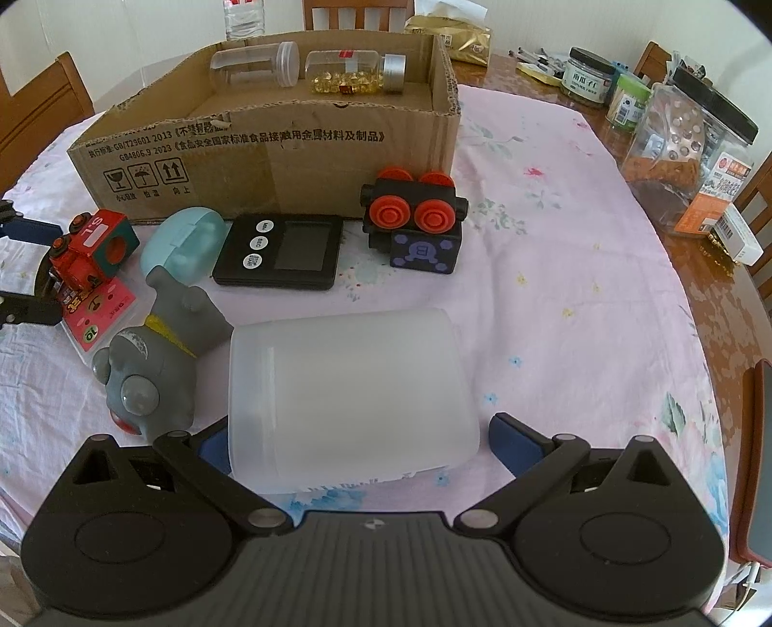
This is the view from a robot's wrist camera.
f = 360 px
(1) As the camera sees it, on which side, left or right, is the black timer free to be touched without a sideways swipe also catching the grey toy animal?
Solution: Right.
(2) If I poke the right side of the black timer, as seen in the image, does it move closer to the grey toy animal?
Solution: Yes.
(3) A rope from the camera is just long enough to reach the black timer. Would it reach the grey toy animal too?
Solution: Yes.
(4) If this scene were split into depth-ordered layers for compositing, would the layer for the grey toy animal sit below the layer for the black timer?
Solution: No.
